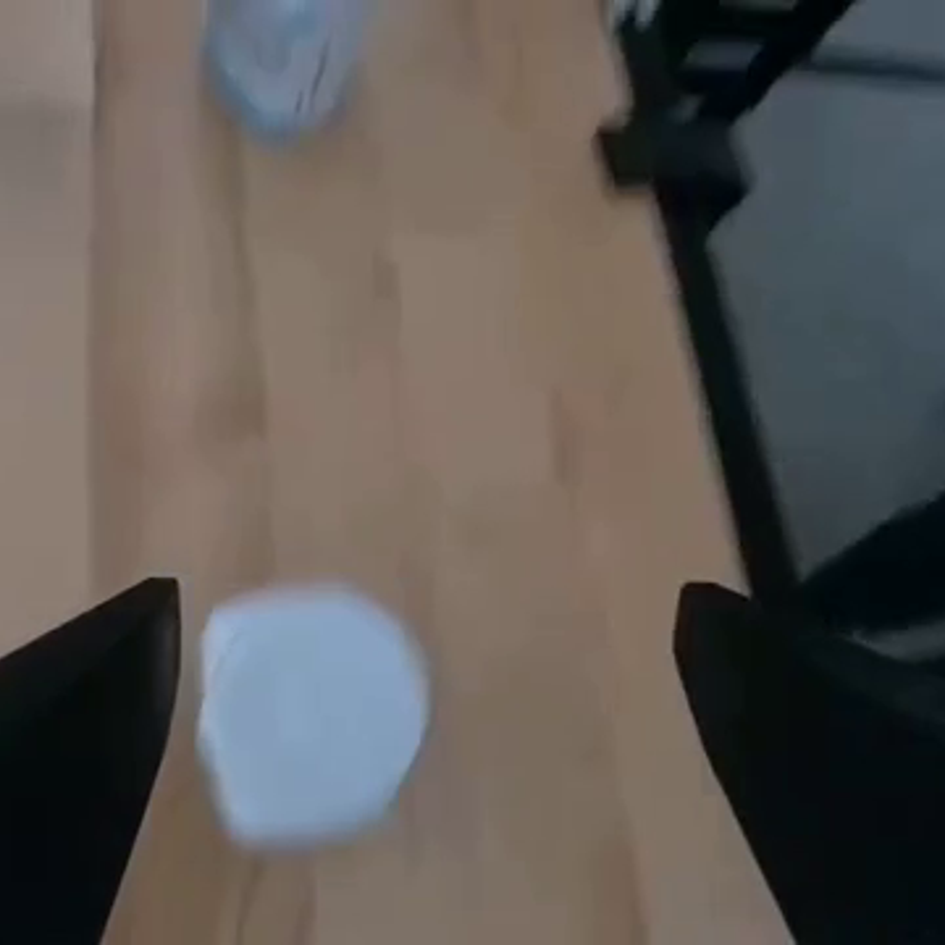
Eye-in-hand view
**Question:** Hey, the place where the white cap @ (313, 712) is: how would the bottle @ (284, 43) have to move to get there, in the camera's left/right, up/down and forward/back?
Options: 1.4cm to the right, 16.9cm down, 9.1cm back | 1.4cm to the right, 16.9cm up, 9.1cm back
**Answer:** 1.4cm to the right, 16.9cm down, 9.1cm back

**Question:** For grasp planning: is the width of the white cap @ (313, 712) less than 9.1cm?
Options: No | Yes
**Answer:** Yes

